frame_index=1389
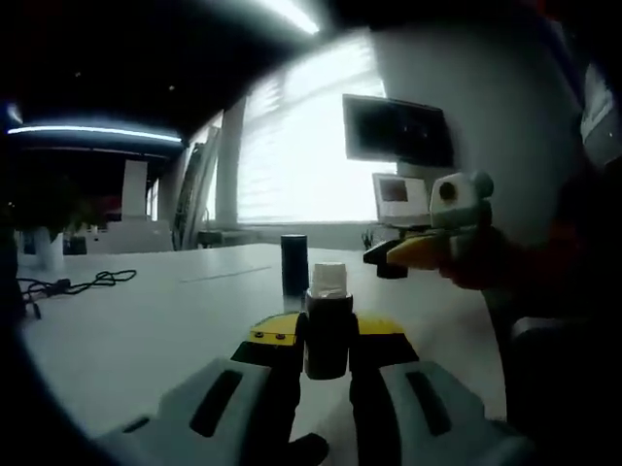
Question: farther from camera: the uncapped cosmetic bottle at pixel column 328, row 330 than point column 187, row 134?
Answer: No

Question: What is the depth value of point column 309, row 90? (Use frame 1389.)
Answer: 1.61 metres

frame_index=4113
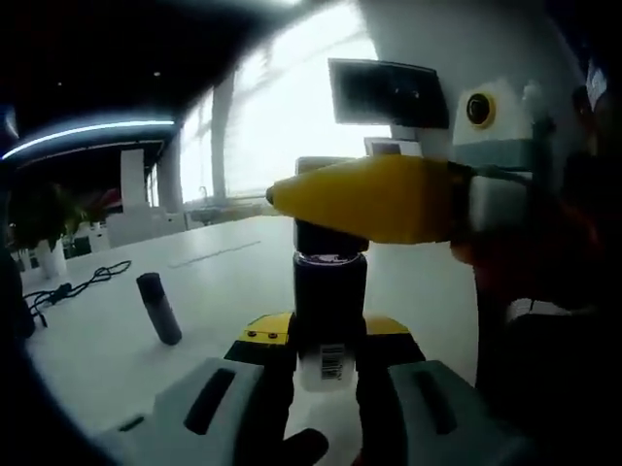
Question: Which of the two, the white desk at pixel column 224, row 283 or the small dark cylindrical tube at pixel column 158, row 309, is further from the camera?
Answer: The white desk

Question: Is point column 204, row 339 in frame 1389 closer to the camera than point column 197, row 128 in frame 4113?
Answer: Yes

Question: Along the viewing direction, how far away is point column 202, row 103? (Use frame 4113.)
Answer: 2.70 metres

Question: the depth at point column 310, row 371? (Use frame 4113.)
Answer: 0.09 metres

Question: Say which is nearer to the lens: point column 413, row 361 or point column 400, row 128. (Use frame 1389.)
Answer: Point column 413, row 361

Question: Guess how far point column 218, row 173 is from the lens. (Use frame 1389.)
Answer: 2.54 metres

